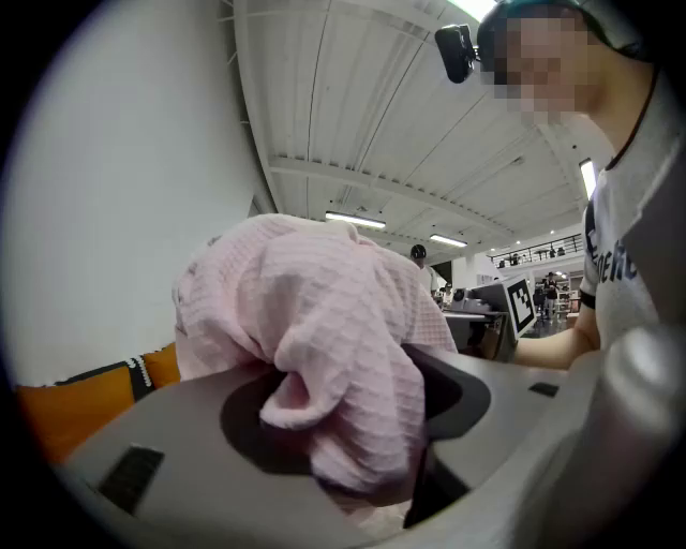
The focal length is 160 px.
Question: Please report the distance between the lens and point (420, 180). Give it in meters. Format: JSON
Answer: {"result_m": 2.397}

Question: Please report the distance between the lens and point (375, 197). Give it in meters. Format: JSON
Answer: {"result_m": 2.949}

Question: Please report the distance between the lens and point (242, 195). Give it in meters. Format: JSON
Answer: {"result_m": 1.969}

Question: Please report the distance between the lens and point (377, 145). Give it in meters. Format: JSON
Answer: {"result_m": 1.815}

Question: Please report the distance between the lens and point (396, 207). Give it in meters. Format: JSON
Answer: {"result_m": 3.148}

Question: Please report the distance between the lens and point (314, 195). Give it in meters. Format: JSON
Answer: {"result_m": 3.023}

